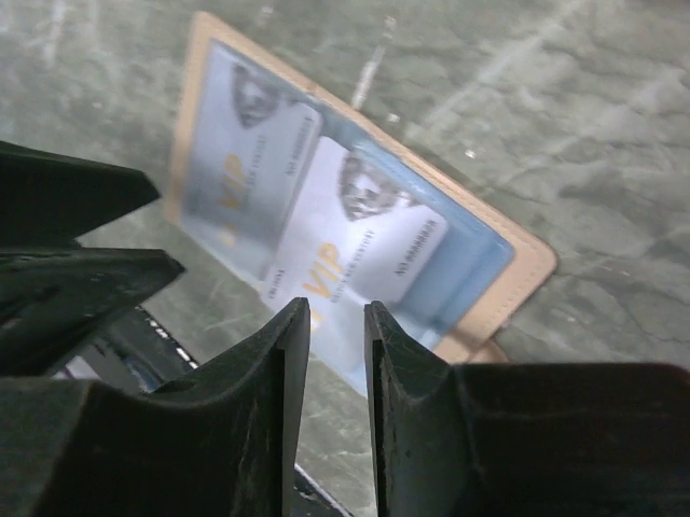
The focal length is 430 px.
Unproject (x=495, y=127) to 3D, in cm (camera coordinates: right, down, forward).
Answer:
(4.2, -3.8, 12.5)

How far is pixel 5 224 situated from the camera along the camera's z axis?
6.19 inches

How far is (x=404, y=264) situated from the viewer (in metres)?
0.155

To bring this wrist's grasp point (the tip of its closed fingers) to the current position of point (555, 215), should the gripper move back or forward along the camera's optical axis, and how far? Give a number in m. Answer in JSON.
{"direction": "back", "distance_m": 0.025}

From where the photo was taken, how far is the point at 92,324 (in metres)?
0.140

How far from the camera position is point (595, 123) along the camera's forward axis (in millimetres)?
111

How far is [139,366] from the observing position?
12.40 inches

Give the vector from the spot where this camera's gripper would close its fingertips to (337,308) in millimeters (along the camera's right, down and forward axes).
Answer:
(-3, 5, 28)

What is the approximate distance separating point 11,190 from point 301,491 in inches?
8.62

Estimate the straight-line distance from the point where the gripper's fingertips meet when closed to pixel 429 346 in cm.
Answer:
3.8

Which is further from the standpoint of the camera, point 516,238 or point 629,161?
point 516,238

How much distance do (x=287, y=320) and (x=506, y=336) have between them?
78 mm

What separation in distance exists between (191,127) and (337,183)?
8.5 cm

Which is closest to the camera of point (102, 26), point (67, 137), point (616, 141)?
point (616, 141)

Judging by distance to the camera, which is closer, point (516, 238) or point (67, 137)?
point (516, 238)

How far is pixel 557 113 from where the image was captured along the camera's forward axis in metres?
0.115

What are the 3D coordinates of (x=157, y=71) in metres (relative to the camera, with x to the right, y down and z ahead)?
(-0.091, -0.086, 0.196)

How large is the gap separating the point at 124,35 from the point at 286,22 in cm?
10.1

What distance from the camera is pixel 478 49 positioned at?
120 millimetres

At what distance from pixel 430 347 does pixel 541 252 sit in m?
0.055

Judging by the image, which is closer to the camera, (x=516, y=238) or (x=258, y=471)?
(x=258, y=471)

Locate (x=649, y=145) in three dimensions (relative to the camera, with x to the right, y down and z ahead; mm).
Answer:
(75, -28, 107)

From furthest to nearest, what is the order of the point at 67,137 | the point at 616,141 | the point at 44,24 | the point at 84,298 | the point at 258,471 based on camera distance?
the point at 67,137 → the point at 44,24 → the point at 84,298 → the point at 616,141 → the point at 258,471

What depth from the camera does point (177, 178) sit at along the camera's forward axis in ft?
0.711

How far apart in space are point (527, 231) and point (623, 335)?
4.2cm

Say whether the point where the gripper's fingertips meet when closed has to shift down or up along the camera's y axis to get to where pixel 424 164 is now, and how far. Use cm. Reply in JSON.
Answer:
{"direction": "up", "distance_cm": 4.7}

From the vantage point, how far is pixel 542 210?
12.6 centimetres
